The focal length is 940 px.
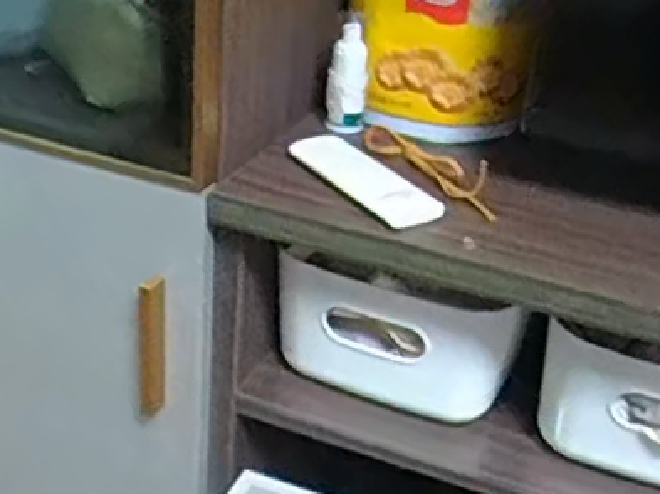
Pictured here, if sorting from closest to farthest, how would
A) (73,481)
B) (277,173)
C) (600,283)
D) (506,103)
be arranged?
(600,283)
(277,173)
(506,103)
(73,481)

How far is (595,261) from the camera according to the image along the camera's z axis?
62.6 centimetres

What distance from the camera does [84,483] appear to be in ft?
2.874

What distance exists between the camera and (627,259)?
62.9cm

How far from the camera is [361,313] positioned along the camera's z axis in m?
0.725

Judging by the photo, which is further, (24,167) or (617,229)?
(24,167)

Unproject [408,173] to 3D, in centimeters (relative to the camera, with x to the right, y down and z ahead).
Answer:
(6.1, -5.7, 72.6)

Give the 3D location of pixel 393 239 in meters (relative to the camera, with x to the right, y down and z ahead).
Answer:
(0.043, -0.005, 0.634)

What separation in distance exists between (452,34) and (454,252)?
0.678 feet

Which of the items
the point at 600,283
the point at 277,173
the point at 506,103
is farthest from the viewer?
the point at 506,103

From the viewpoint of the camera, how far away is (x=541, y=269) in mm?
620

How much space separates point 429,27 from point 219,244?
0.241 metres

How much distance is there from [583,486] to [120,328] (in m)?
0.385

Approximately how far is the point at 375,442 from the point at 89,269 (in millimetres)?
267

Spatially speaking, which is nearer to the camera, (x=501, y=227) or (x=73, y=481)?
(x=501, y=227)

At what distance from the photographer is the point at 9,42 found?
0.824 metres

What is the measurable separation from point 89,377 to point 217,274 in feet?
0.597

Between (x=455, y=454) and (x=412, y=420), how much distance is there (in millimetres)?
44

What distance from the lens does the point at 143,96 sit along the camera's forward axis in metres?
0.740

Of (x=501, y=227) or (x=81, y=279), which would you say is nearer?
(x=501, y=227)

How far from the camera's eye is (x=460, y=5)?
72.7 cm

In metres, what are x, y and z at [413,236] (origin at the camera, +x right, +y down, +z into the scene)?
(0.057, -0.008, 0.636)

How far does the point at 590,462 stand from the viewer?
0.714 m
